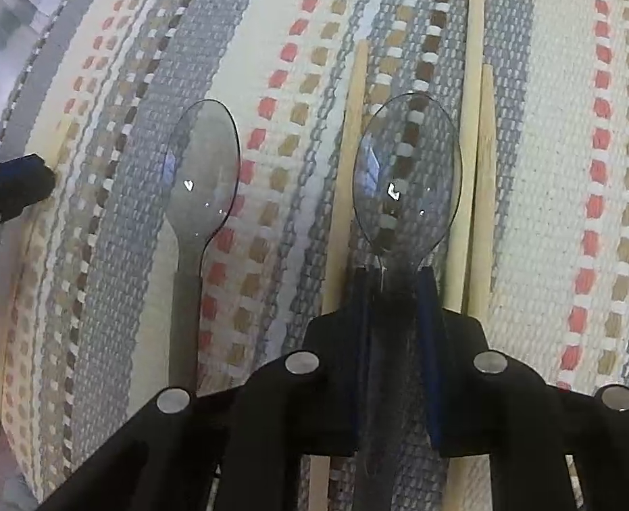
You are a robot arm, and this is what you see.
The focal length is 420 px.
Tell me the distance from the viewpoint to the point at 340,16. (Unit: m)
0.149 m.
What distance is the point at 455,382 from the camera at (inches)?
3.1 in.
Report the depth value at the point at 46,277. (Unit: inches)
7.0 in.
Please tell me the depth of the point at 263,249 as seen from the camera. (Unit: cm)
14.6 cm.
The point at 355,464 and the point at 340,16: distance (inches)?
6.7 in.
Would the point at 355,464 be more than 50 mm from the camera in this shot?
Yes.
